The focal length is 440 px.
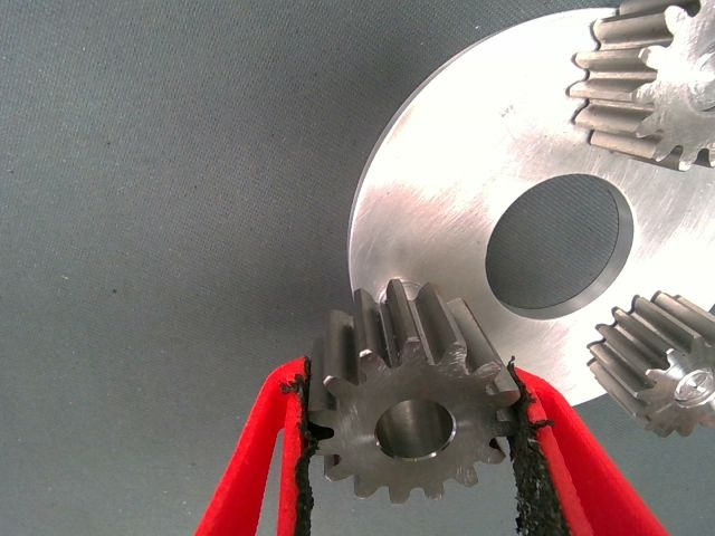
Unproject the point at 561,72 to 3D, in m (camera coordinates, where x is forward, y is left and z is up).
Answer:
(0.115, -0.052, 0.054)

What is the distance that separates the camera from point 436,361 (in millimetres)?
78

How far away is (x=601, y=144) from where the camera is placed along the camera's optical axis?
0.389 ft

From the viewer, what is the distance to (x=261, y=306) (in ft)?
0.480

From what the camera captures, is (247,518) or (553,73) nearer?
(247,518)

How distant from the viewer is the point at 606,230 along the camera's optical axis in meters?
0.146

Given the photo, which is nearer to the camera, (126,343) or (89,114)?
(89,114)

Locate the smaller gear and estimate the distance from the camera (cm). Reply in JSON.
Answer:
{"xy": [407, 419], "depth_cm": 8.9}

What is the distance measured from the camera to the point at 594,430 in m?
0.191

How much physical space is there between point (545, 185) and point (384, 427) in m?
0.092

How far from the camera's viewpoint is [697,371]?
12.7 centimetres

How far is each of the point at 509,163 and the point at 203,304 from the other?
10.4 centimetres

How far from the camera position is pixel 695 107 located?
96 mm

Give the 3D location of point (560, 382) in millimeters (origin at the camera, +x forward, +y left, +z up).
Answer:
(154, -69, -39)

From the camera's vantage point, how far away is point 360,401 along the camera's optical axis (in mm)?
80

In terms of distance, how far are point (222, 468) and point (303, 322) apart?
75 mm

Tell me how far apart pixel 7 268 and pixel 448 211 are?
133 mm
